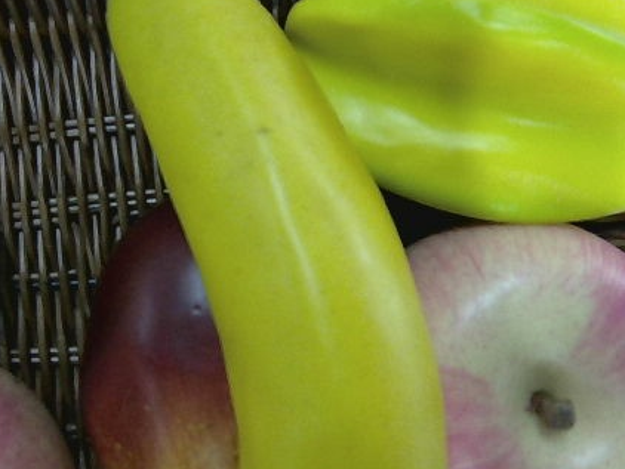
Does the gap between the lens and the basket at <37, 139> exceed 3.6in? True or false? True.
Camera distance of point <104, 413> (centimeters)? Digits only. 16
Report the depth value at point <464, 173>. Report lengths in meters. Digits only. 0.15
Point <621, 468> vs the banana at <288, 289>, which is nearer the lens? banana at <288, 289>
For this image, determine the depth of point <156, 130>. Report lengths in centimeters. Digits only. 14
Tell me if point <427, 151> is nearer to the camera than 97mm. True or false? False.
